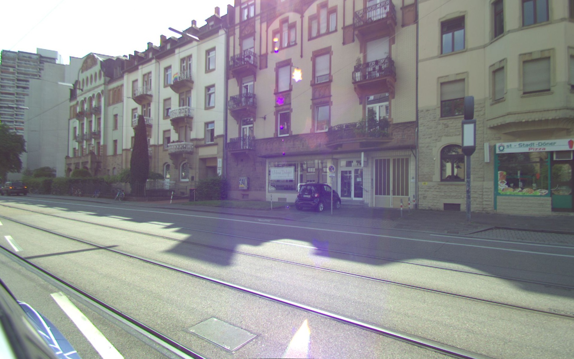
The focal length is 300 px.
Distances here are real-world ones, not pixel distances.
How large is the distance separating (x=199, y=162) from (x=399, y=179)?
19056 millimetres

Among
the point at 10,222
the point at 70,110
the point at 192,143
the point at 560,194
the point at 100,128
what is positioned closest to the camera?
the point at 10,222

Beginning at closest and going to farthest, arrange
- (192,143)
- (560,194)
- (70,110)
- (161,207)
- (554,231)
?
1. (554,231)
2. (560,194)
3. (161,207)
4. (192,143)
5. (70,110)

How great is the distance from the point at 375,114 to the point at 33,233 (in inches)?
730

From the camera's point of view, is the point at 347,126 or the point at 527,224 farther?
the point at 347,126

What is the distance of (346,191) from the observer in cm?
2301

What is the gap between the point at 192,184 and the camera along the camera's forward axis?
29.6 metres

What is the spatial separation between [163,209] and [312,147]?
1118cm

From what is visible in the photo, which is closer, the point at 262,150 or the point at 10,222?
the point at 10,222

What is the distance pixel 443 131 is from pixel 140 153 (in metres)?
23.7

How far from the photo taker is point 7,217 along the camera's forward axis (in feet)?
44.3

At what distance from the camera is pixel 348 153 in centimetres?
1974

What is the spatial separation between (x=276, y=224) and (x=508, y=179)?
11711 mm

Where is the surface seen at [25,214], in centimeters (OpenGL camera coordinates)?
(-1283, -173, -1488)

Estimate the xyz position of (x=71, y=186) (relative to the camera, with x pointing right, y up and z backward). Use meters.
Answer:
(-24.43, -0.86, -34.45)

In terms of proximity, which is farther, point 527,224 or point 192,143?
point 192,143

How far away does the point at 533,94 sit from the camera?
44.2 ft

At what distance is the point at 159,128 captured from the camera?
34450 mm

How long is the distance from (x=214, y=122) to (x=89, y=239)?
71.4 ft

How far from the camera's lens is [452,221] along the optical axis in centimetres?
1318

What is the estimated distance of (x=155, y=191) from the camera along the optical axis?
112ft

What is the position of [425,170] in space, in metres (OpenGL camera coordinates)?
(8.21, 0.47, -17.15)

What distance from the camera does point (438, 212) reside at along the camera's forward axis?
53.5 feet
